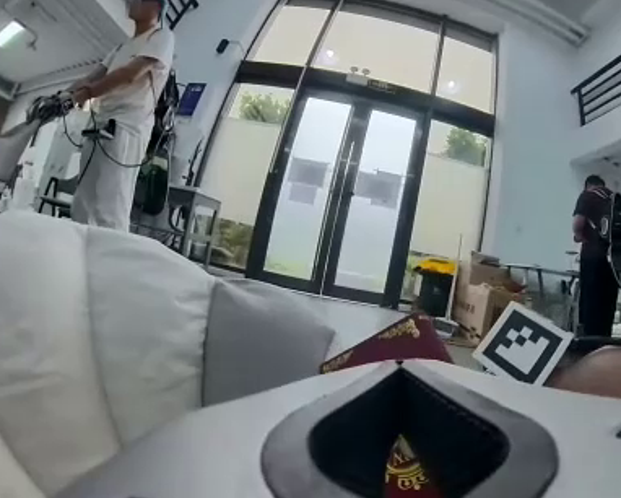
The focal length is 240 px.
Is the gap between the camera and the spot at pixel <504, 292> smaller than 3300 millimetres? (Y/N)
Y.
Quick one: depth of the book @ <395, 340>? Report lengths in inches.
Somewhere near 10.8 inches.
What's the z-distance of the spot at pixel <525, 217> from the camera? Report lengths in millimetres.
2190 millimetres from the camera.
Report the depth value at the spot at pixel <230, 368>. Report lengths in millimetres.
Roughly 395 millimetres from the viewpoint.
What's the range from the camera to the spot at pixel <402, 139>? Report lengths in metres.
Estimated at 2.761 metres.
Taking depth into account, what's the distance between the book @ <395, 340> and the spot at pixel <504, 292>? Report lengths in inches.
About 77.3 inches, straight-line.
